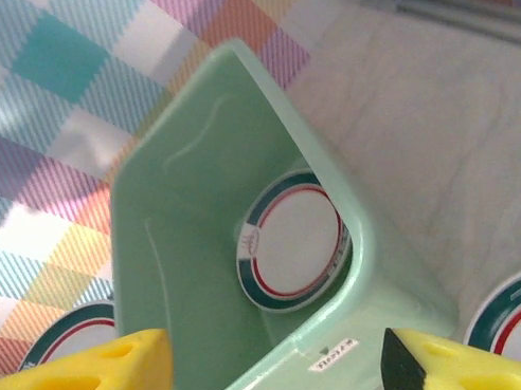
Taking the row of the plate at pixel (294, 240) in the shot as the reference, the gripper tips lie below it.
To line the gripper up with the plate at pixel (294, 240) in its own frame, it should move 27 mm to the right and 208 mm down.
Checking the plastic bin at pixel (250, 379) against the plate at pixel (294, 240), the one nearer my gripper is the plastic bin.
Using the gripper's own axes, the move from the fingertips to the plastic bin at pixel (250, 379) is 14 mm to the left, 140 mm down and 108 mm forward.
